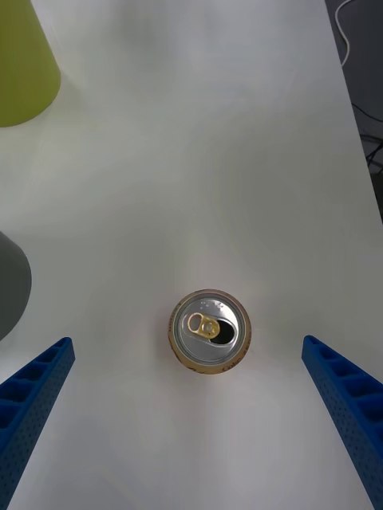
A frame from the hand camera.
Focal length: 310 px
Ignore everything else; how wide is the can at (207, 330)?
My estimate is 6.2 cm.
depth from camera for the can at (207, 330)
Somewhere near 23.4 cm.
